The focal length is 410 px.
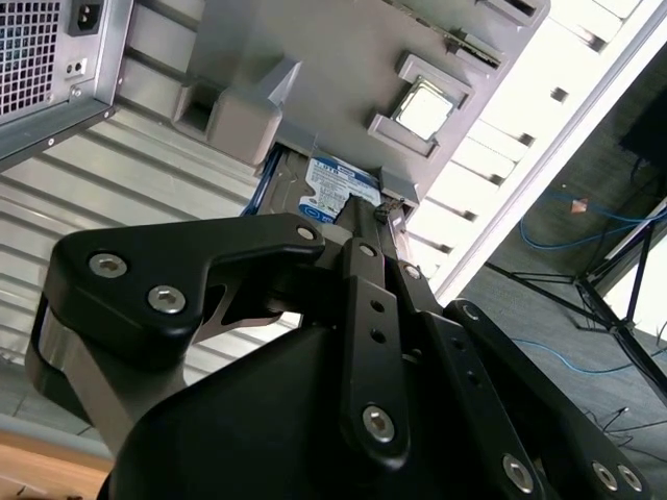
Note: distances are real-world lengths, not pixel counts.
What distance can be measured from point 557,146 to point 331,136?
18.7 centimetres

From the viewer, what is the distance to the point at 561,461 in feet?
0.268

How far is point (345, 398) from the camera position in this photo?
6.4 cm

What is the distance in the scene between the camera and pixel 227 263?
0.089 metres

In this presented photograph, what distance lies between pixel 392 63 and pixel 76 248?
284 mm

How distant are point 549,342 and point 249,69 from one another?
159.3 centimetres

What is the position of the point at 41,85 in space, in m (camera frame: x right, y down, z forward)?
(-0.183, -0.102, 0.257)

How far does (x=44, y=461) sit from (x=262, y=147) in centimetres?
95.2

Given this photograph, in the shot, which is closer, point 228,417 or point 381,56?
point 228,417

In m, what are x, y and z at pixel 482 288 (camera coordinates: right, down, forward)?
(0.524, 0.141, 1.441)

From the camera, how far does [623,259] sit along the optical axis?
122.3 centimetres

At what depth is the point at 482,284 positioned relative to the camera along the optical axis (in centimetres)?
143.3

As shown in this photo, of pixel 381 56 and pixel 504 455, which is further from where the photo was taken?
pixel 381 56

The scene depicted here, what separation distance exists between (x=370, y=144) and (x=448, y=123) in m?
0.063

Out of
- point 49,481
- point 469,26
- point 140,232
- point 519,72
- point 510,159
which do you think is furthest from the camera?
point 49,481

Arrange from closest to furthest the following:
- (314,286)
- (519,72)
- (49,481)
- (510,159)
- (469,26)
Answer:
(314,286) < (469,26) < (519,72) < (510,159) < (49,481)

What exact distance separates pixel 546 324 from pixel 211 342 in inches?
55.08

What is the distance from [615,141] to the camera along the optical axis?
1154mm

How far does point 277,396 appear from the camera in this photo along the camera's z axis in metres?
0.068

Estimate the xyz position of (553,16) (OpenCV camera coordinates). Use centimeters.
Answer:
(15.7, -16.4, 28.9)

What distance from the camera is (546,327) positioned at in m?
1.510

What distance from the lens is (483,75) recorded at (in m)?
0.304

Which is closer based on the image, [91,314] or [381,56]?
[91,314]
